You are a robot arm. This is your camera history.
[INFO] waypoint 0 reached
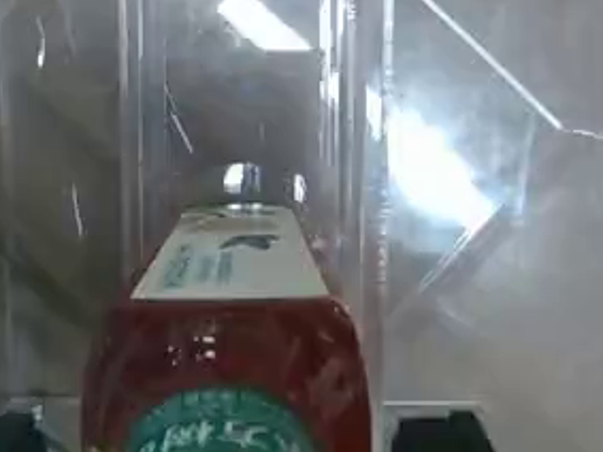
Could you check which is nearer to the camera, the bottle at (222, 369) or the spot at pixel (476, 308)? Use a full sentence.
Between the bottle at (222, 369) and the spot at pixel (476, 308), the one more in the foreground is the bottle at (222, 369).
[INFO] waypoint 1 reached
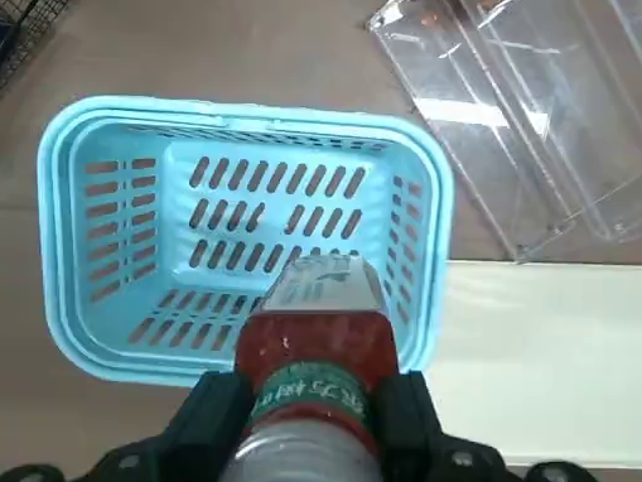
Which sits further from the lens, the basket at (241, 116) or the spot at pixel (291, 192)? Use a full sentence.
Of the spot at pixel (291, 192) and the basket at (241, 116), the one with the larger depth is the spot at pixel (291, 192).
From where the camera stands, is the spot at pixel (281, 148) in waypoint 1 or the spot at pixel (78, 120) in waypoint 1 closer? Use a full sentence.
Depth-wise, of the spot at pixel (281, 148) in waypoint 1 and the spot at pixel (78, 120) in waypoint 1, the nearer is the spot at pixel (78, 120) in waypoint 1.
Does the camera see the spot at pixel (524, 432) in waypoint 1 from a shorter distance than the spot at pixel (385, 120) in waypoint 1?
no
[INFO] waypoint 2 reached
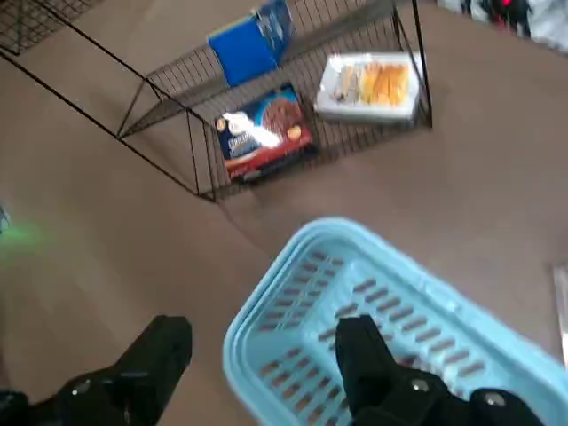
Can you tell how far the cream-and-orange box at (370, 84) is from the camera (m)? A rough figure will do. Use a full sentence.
The cream-and-orange box at (370, 84) appears at a camera distance of 0.53 metres.
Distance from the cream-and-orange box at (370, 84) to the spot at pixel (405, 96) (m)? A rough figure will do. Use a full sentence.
The distance from the spot at pixel (405, 96) to the cream-and-orange box at (370, 84) is 0.06 metres.
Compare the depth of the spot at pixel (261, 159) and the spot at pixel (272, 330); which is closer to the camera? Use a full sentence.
The spot at pixel (261, 159) and the spot at pixel (272, 330) differ in depth, and the closer of them is the spot at pixel (272, 330).
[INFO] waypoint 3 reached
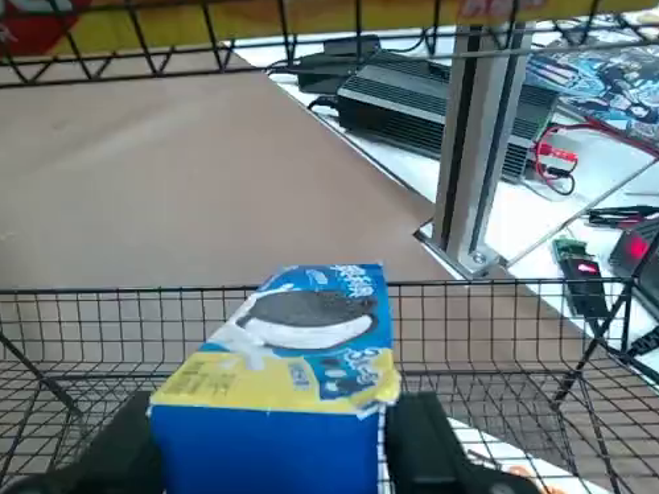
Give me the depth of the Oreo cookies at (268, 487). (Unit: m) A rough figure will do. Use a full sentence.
From the lens, the Oreo cookies at (268, 487) is about 0.12 metres away.
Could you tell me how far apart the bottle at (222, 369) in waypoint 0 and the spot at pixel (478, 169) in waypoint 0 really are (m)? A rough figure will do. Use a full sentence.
The distance from the bottle at (222, 369) in waypoint 0 to the spot at pixel (478, 169) in waypoint 0 is 0.24 metres.
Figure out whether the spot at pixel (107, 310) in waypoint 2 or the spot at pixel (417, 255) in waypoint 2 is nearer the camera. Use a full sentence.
Comparing how far the spot at pixel (417, 255) in waypoint 2 and the spot at pixel (107, 310) in waypoint 2 are from the camera, the nearer is the spot at pixel (417, 255) in waypoint 2.
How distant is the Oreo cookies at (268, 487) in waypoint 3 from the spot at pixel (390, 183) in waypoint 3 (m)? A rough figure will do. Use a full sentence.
The real-world distance between the spot at pixel (390, 183) in waypoint 3 and the Oreo cookies at (268, 487) in waypoint 3 is approximately 0.51 metres.
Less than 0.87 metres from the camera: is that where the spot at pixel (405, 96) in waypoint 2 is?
yes
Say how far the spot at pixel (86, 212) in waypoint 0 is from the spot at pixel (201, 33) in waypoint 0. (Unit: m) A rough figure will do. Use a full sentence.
The actual distance between the spot at pixel (86, 212) in waypoint 0 and the spot at pixel (201, 33) in waypoint 0 is close to 0.10 metres.
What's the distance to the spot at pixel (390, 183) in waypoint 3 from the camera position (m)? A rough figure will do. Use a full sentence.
Seen from the camera, the spot at pixel (390, 183) in waypoint 3 lies at a depth of 0.60 metres.
